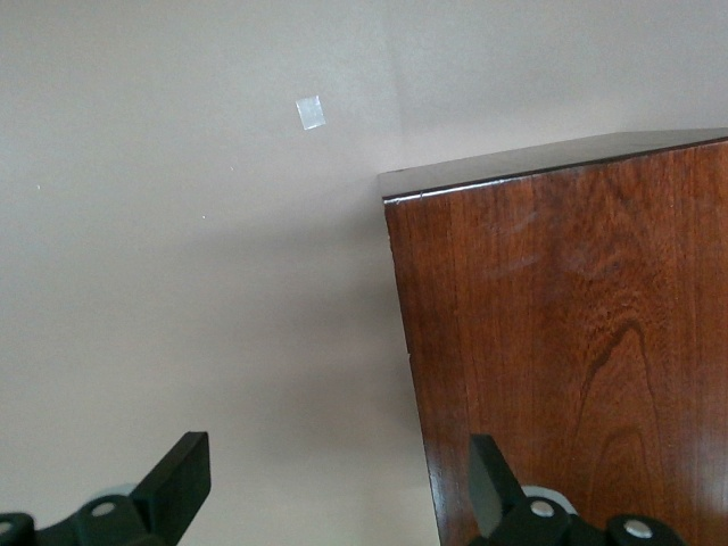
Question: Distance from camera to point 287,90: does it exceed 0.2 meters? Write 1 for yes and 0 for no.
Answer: 1

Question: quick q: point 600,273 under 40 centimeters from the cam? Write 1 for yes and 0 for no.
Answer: 1

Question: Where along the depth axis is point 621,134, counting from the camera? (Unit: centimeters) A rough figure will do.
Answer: about 46 centimeters

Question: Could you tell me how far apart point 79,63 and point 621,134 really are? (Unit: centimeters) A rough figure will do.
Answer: about 57 centimeters

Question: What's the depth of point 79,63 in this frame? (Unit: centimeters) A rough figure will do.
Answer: about 45 centimeters

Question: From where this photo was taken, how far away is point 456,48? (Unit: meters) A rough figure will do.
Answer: about 0.45 meters

